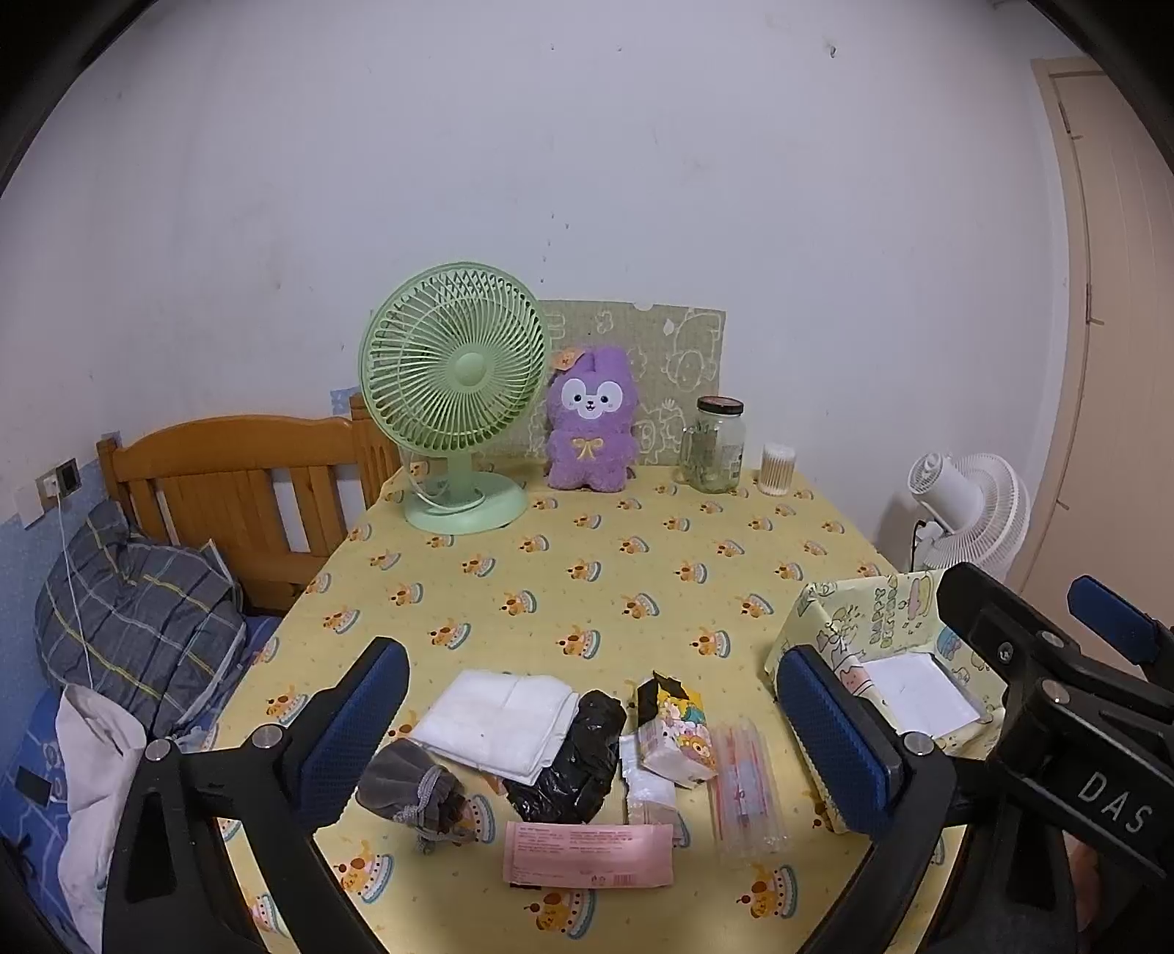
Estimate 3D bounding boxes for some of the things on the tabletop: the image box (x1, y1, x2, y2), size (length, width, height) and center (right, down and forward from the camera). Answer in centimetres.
- pink rectangular package: [503, 821, 673, 889], [9.2, 3.2, 2.2], [0.1, 20.6, 17.9] cm
- small colorful box: [635, 672, 716, 788], [6.5, 4.6, 4.8], [5.3, 16.5, 25.0] cm

